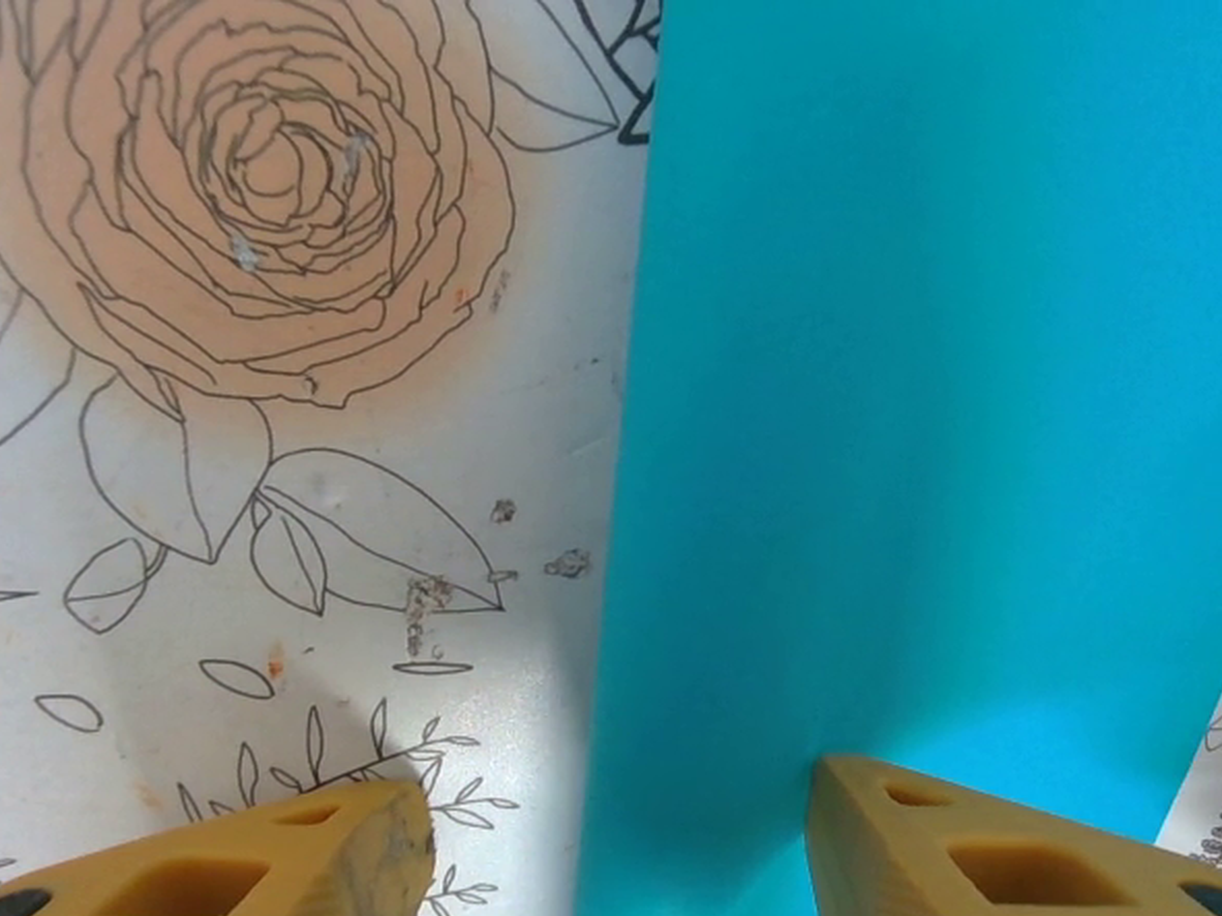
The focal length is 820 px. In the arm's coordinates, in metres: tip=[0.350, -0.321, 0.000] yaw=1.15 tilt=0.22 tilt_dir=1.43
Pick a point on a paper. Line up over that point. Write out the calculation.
Paper: pixel (288, 263)
Where the gripper would land: (605, 799)
Offset right in the picture ≈ -0.025 m
Offset up in the picture ≈ 0.061 m
Picture right, in the arm's axes = (cos(yaw), sin(yaw)) = (cos(1.15), sin(1.15)) = (0.408, 0.913)
Picture up, in the arm's axes = (-sin(yaw), cos(yaw)) = (-0.913, 0.408)
Move = offset right · picture right + offset up · picture up = -0.025 · (0.408, 0.913) + 0.061 · (-0.913, 0.408) = (-0.066, 0.002) m
Target = tip + move = (0.350, -0.321) + (-0.066, 0.002) = (0.284, -0.319) m
Length of the move = √((-0.066)² + 0.002²) = 0.066 m
Lined up to begin with (within 0.02 m)? 0.066 ≥ 0.02, so no
